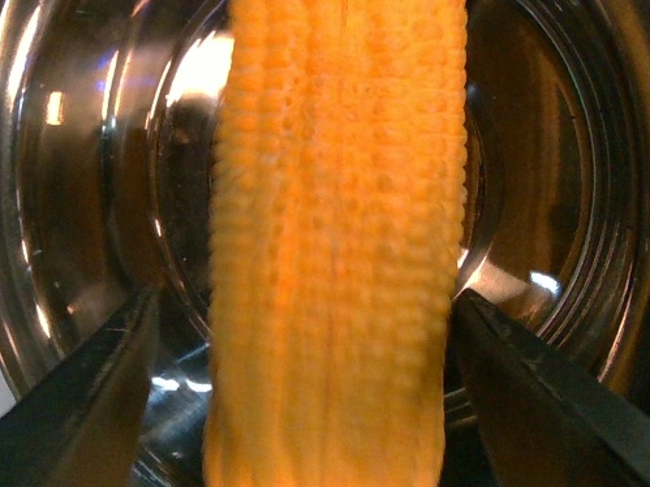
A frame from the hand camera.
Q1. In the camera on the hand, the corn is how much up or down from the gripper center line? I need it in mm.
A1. Up: 27 millimeters

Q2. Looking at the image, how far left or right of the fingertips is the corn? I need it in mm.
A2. Right: 5 millimeters

